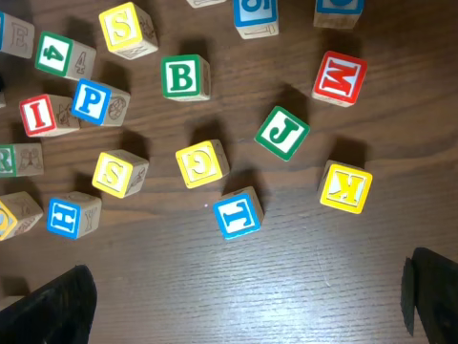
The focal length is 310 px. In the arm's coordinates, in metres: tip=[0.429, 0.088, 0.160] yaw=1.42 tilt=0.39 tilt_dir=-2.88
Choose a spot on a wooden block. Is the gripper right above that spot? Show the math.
Wooden block: pixel (345, 182)
Spot straight below the gripper: (276, 198)
Gap right in the picture ≈ 0.051 m
Gap up in the picture ≈ 0.018 m
Picture right, in the arm's axes = (cos(yaw), sin(yaw)) = (cos(1.42), sin(1.42)) = (0.150, 0.989)
Picture up, in the arm's axes = (-sin(yaw), cos(yaw)) = (-0.989, 0.150)
Move = gap right · picture right + gap up · picture up = 0.051 · (0.150, 0.989) + 0.018 · (-0.989, 0.150) = (-0.010, 0.053) m
Goal = tip + move = (0.429, 0.088) + (-0.010, 0.053) = (0.419, 0.141) m
Distance to move = √((-0.010)² + 0.053²) = 0.054 m
Lined up (within 0.02 m)? 0.054 ≥ 0.02, so no
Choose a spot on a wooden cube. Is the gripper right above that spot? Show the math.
Wooden cube: pixel (129, 33)
Spot straight below the gripper: (276, 198)
Gap right in the picture ≈ -0.109 m
Gap up in the picture ≈ 0.128 m
Picture right, in the arm's axes = (cos(yaw), sin(yaw)) = (cos(1.42), sin(1.42)) = (0.150, 0.989)
Picture up, in the arm's axes = (-sin(yaw), cos(yaw)) = (-0.989, 0.150)
Move = gap right · picture right + gap up · picture up = -0.109 · (0.150, 0.989) + 0.128 · (-0.989, 0.150) = (-0.143, -0.089) m
Goal = tip + move = (0.429, 0.088) + (-0.143, -0.089) = (0.286, -0.001) m
Distance to move = √((-0.143)² + (-0.089)²) = 0.168 m
Lined up (within 0.02 m)? 0.168 ≥ 0.02, so no
